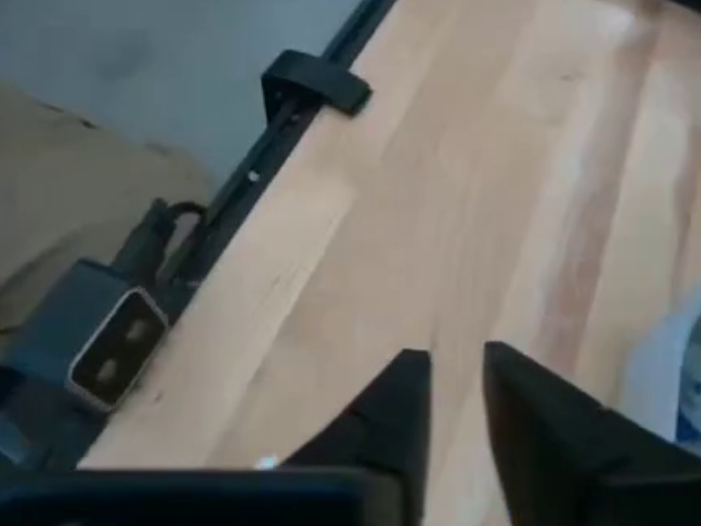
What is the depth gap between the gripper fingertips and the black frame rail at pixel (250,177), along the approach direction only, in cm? 19.0 cm.
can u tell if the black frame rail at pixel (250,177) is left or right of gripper Left.
